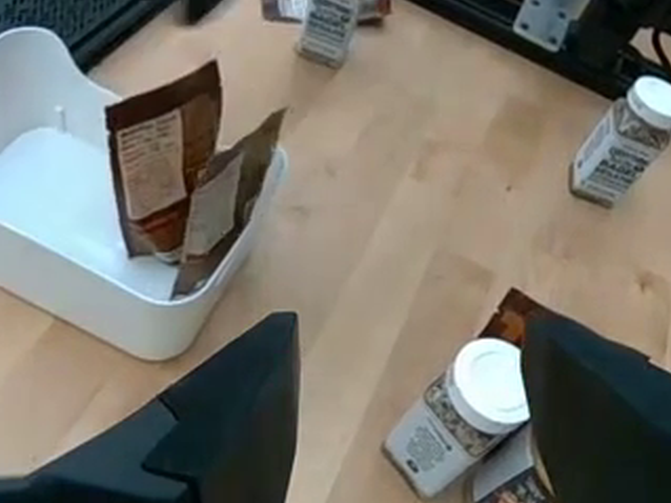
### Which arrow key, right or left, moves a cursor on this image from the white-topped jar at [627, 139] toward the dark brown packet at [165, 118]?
left

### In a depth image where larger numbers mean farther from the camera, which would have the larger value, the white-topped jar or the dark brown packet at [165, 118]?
the white-topped jar

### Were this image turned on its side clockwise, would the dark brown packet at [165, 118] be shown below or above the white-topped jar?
above

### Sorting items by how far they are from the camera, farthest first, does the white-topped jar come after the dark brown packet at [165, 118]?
no

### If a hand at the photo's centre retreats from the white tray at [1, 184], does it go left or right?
right

